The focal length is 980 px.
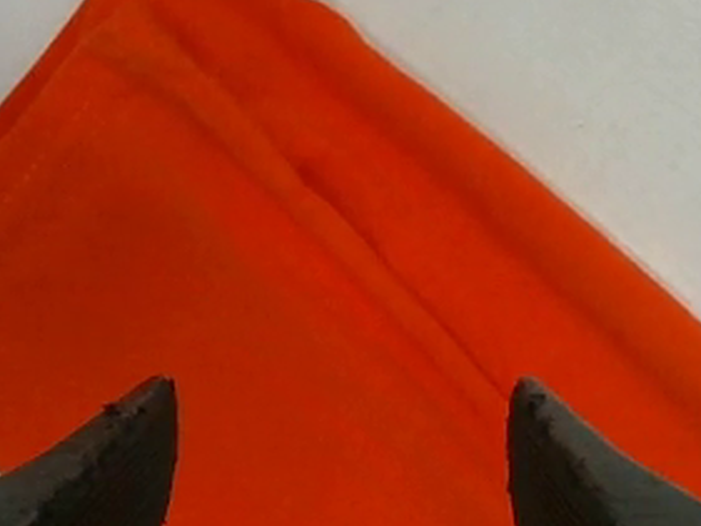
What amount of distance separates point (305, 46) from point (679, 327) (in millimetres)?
145

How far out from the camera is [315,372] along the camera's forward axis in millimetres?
296

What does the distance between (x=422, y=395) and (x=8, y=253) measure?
0.132m

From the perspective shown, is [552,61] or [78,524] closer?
[78,524]

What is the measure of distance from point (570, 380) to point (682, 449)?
0.043 meters

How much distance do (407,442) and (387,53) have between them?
0.119m

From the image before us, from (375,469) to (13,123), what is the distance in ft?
0.493

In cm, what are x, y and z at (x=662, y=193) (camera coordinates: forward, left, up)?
(30.4, -9.8, 2.2)

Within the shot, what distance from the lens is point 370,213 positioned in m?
0.297

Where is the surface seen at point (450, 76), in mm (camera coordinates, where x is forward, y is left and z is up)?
(300, -31, 57)

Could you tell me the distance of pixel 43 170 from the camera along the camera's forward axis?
0.957ft

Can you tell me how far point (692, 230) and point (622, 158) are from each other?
32 mm

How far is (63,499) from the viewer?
0.099 m

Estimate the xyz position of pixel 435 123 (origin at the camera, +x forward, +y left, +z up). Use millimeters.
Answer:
(295, -26, 42)

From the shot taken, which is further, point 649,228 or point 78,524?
point 649,228

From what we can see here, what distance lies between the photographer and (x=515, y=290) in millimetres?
300

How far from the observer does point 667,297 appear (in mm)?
301

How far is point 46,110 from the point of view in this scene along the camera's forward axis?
29.2cm

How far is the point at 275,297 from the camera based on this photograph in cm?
29.5

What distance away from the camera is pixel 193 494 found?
11.69 inches
